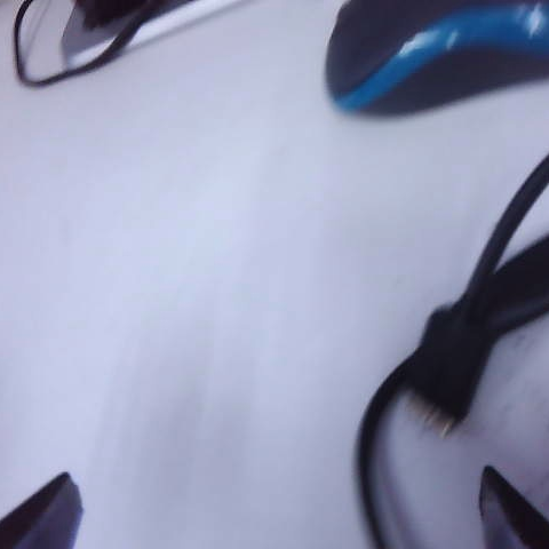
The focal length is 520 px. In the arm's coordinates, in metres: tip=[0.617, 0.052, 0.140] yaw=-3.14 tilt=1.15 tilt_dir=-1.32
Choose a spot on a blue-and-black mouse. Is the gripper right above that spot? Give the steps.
Blue-and-black mouse: at (471, 47)
Going straight down, the gripper lands at: (384, 506)
Gap right in the picture: about 0.043 m
Gap up in the picture: about 0.113 m
Picture right, in the arm's axes = (cos(yaw), sin(yaw)) = (cos(-3.14), sin(-3.14)) = (-1.000, -0.002)
Picture up, in the arm's axes = (-sin(yaw), cos(yaw)) = (0.002, -1.000)
Move = gap right * picture right + gap up * picture up = 0.043 * (-1.000, -0.002) + 0.113 * (0.002, -1.000) = (-0.043, -0.113) m
Goal = tip + move = (0.617, 0.052) + (-0.043, -0.113) = (0.574, -0.061) m
Distance to move = sqrt((-0.043)^2 + (-0.113)^2) = 0.121 m
Lined up (within 0.02 m)? 0.121 >= 0.02, so no
